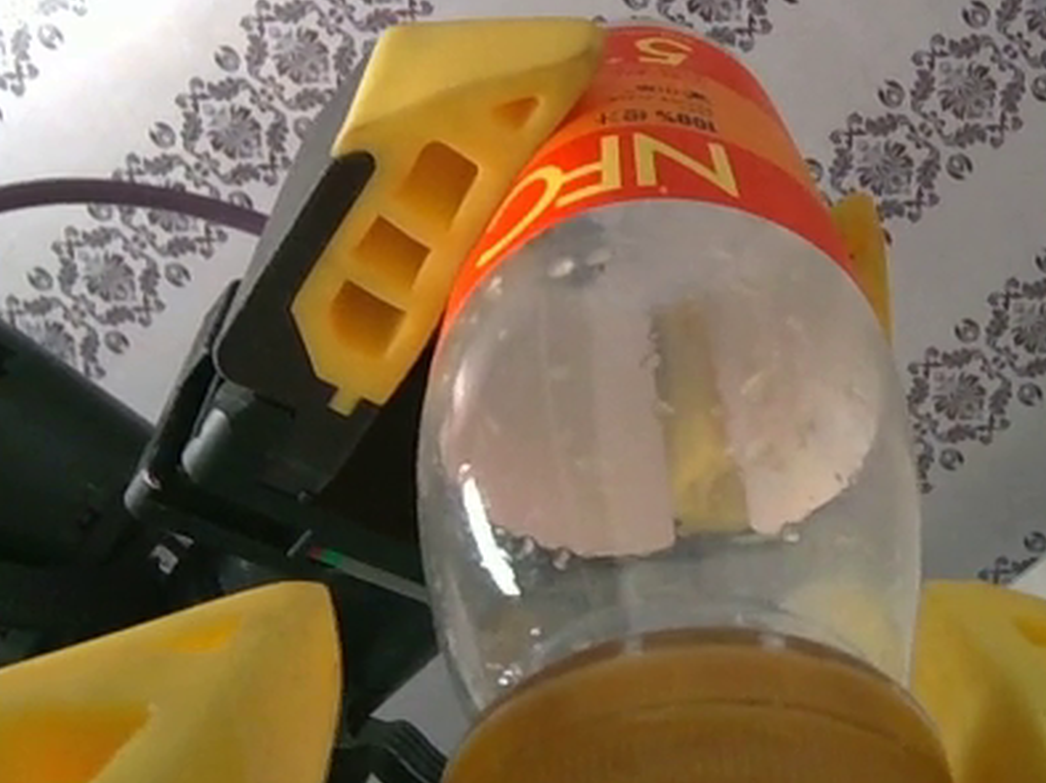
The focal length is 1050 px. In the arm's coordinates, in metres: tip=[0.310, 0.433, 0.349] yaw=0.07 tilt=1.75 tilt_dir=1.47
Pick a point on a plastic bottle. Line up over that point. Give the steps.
Plastic bottle: pixel (659, 388)
Where the gripper would land: (626, 634)
Offset right in the image ≈ 0.017 m
Offset up in the image ≈ 0.007 m
Image right, in the arm's axes = (cos(yaw), sin(yaw)) = (cos(0.07), sin(0.07)) = (0.998, 0.070)
Image up, in the arm's axes = (-sin(yaw), cos(yaw)) = (-0.070, 0.998)
Move = offset right × image right + offset up × image up = 0.017 × (0.998, 0.070) + 0.007 × (-0.070, 0.998) = (0.016, 0.008) m
Target = tip + move = (0.310, 0.433) + (0.016, 0.008) = (0.326, 0.441) m
Distance to move = √(0.016² + 0.008²) = 0.018 m
Lined up before moving (within 0.02 m)? 0.018 < 0.02, so yes
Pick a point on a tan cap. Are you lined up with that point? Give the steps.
Tan cap: pixel (699, 760)
Where the gripper would land: (626, 634)
Offset right in the image ≈ 0.008 m
Offset up in the image ≈ -0.027 m
Image right, in the arm's axes = (cos(yaw), sin(yaw)) = (cos(0.07), sin(0.07)) = (0.998, 0.070)
Image up, in the arm's axes = (-sin(yaw), cos(yaw)) = (-0.070, 0.998)
Move = offset right × image right + offset up × image up = 0.008 × (0.998, 0.070) + (-0.027) × (-0.070, 0.998) = (0.010, -0.026) m
Target = tip + move = (0.310, 0.433) + (0.010, -0.026) = (0.320, 0.407) m
Distance to move = √(0.010² + (-0.026)²) = 0.028 m
Lined up (within 0.02 m)? 0.028 ≥ 0.02, so no
